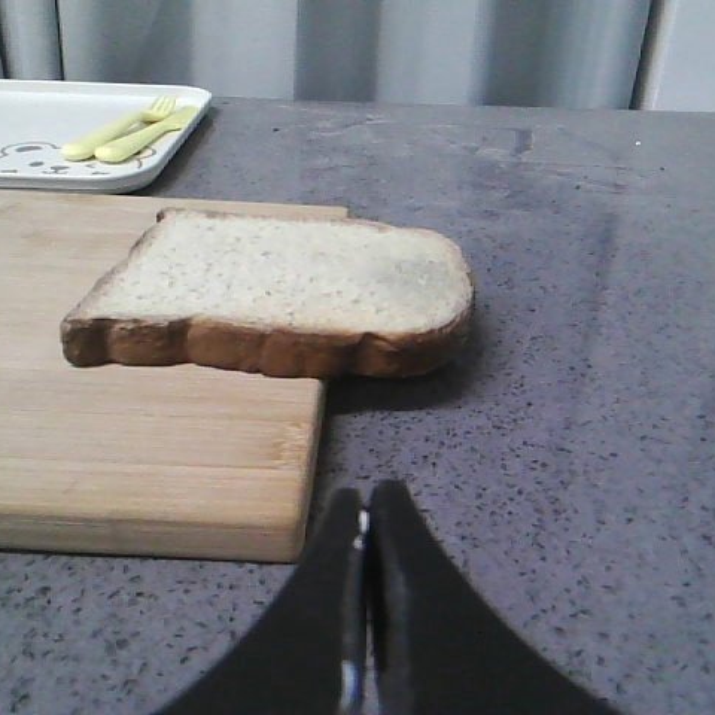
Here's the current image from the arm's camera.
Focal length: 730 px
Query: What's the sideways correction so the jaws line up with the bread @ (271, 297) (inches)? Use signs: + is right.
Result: -1.4
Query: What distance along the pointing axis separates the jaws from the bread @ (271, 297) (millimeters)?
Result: 152
